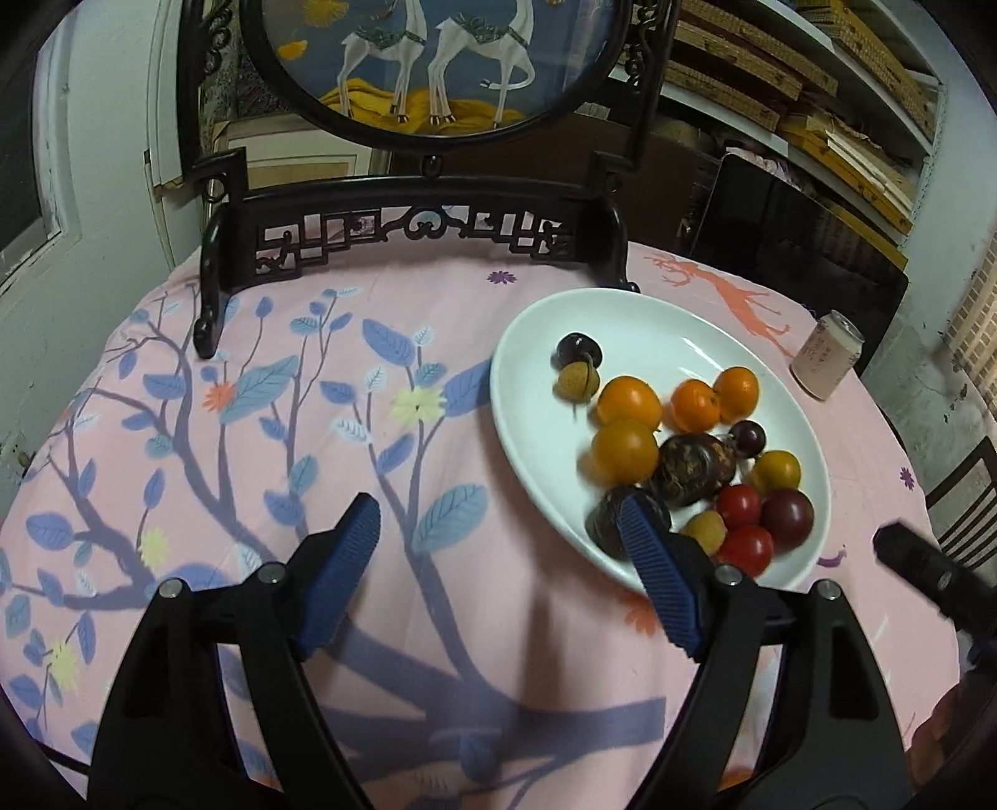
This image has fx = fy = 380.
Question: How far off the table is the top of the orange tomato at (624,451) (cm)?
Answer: 3.8 cm.

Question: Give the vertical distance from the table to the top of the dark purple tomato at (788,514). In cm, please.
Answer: 4.5 cm.

